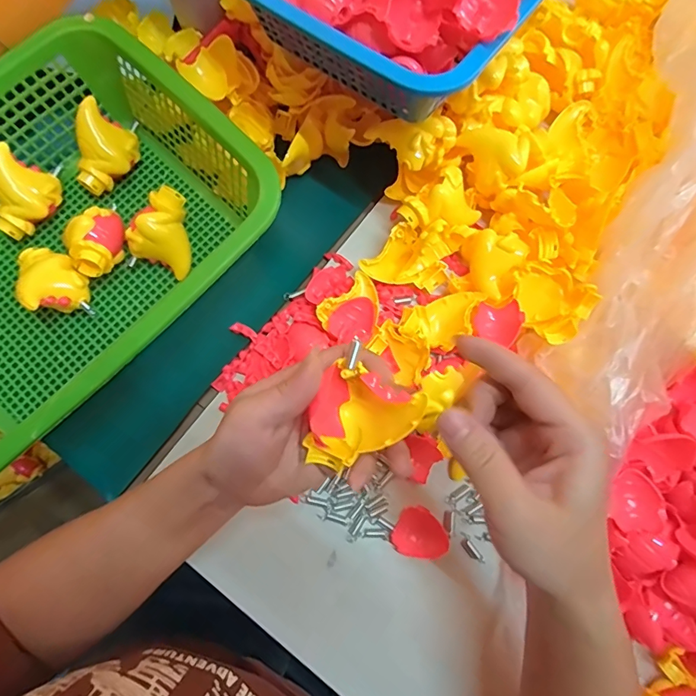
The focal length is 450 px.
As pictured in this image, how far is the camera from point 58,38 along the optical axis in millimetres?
379

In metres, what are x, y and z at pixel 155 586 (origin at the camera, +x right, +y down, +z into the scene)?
(-0.132, 0.164, 0.309)

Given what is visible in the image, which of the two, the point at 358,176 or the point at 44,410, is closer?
the point at 44,410

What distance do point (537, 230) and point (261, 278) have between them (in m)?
0.262

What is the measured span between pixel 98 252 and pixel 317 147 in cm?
21.9

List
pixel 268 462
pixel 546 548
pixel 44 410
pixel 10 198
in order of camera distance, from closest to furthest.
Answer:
pixel 546 548
pixel 268 462
pixel 44 410
pixel 10 198

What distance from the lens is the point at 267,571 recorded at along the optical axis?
0.372 meters

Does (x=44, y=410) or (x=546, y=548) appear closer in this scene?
(x=546, y=548)

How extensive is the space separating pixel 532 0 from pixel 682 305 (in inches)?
9.24

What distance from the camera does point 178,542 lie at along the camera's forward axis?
0.289m

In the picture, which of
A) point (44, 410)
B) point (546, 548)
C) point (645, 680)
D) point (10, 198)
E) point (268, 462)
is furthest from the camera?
point (10, 198)

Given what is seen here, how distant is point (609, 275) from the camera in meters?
0.364

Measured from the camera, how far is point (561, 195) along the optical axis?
1.292ft

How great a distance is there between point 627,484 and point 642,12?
43.8cm

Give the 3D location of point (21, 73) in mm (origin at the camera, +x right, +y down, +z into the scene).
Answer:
(-275, -231, 380)

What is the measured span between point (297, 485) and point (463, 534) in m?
0.174

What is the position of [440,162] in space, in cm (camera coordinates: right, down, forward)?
(8.0, -16.1, 39.2)

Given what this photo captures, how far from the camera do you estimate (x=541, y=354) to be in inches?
14.14

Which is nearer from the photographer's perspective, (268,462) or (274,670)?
(268,462)

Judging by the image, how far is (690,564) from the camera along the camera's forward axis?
13.47 inches

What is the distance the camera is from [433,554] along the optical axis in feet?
1.204

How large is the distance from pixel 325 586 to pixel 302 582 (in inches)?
0.76

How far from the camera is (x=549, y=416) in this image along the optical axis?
0.217 metres
